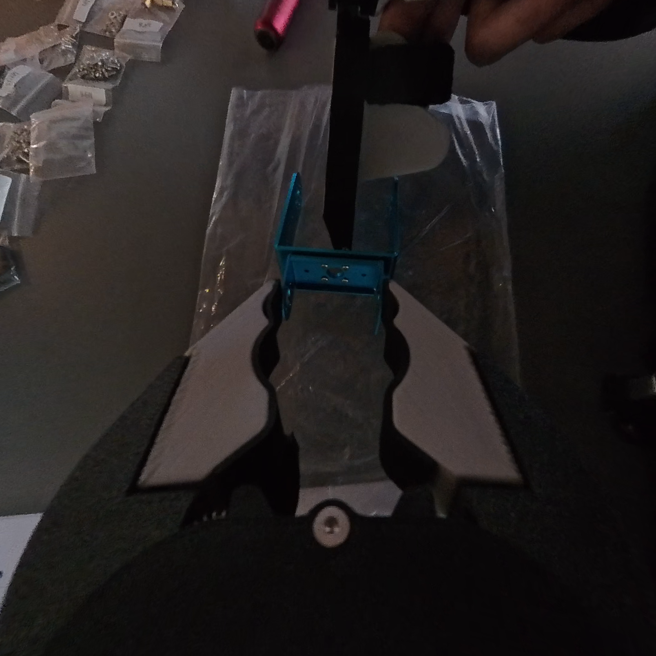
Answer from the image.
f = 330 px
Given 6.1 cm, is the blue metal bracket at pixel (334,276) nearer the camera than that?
nope
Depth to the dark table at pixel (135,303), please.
roughly 19.7 cm
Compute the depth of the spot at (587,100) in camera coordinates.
roughly 19.4 cm
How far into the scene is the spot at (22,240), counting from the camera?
roughly 21.3 cm
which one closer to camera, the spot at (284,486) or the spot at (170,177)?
the spot at (284,486)
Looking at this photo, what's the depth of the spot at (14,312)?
roughly 20.3 cm
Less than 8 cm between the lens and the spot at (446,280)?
nope
